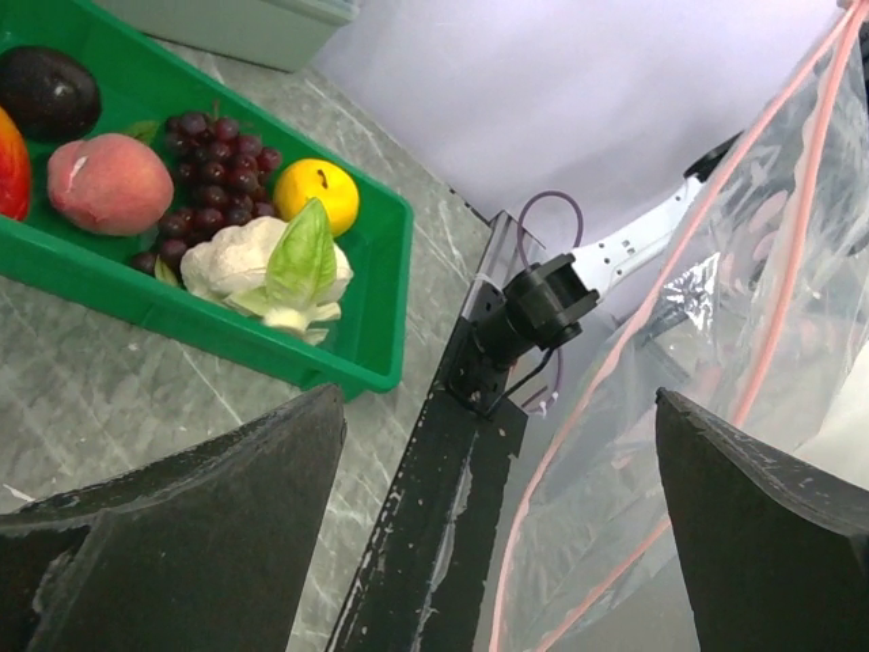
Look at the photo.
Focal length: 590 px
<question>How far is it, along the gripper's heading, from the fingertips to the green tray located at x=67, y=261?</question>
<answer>17.1 centimetres</answer>
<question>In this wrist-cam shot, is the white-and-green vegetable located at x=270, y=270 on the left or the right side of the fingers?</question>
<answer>left</answer>
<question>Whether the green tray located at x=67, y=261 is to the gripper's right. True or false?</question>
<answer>false</answer>
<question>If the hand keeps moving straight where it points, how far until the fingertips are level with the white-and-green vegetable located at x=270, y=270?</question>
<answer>20.2 centimetres</answer>
